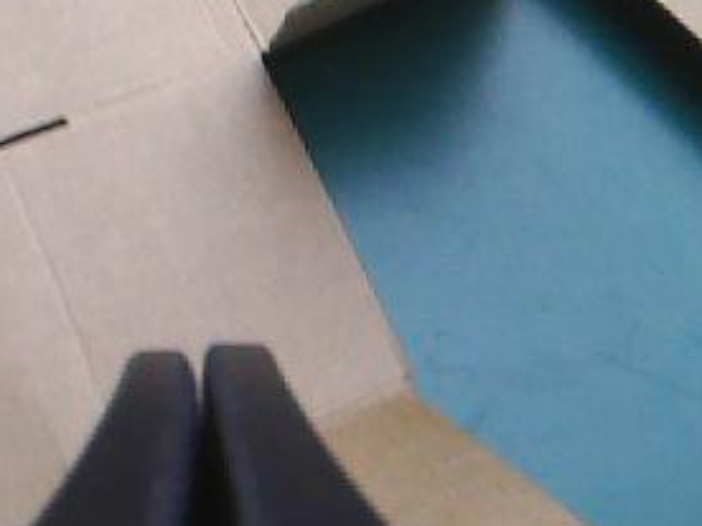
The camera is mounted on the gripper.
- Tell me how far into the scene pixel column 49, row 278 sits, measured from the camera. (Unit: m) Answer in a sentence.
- Looking through the camera, pixel column 49, row 278 is about 0.322 meters away.
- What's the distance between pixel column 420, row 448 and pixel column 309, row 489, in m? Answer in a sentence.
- The real-world distance between pixel column 420, row 448 and pixel column 309, row 489 is approximately 0.222 meters.
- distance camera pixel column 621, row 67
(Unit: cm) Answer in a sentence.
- In camera coordinates, pixel column 621, row 67 has a depth of 37.2 centimeters.
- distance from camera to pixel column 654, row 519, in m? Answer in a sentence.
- Relative to the camera, pixel column 654, row 519 sits at a depth of 0.343 meters.
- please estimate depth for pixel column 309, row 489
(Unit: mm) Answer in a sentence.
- Measured from the camera, pixel column 309, row 489 is 92 millimeters away.
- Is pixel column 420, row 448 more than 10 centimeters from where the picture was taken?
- Yes.
